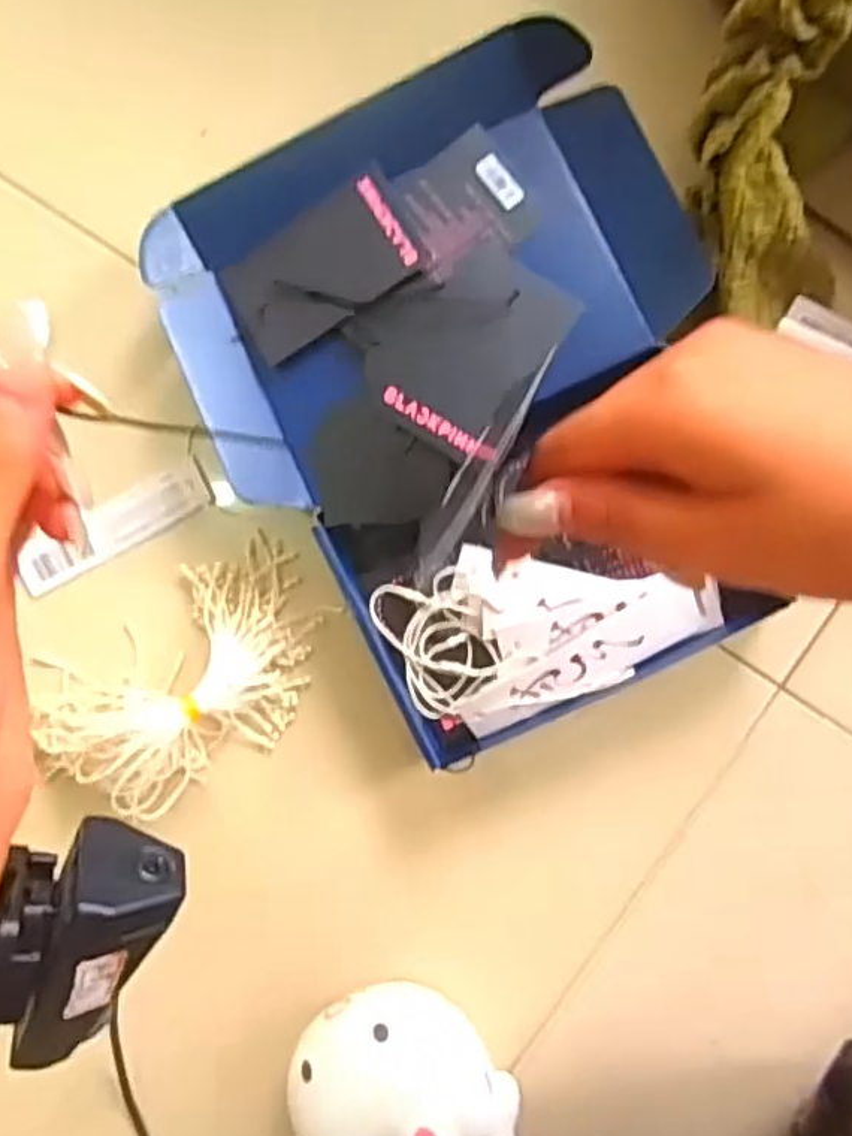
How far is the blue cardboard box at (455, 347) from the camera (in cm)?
44.0
